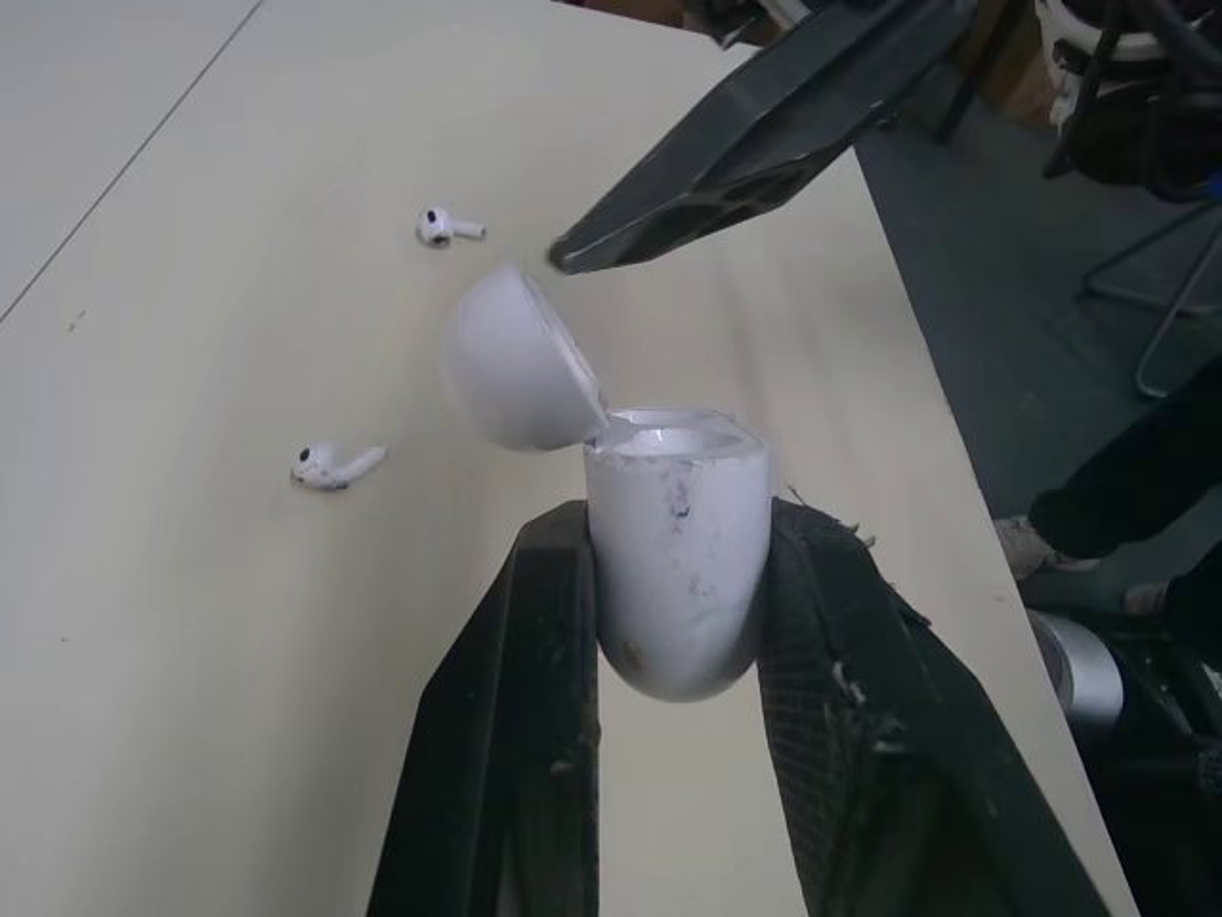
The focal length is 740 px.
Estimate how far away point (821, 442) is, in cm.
30.1
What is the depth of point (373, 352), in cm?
27.9
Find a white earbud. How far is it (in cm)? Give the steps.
Pixel: (316, 469)
Edges: (295, 464), (369, 470)
Apparent size = √((369 − 295)² + (470 − 464)²) = 74 px
Real size ≈ 2.3 cm
Depth = focal length × real size ÷ apparent size = 740 × 2.3 ÷ 74 = 23.0 cm
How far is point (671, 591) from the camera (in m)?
0.076
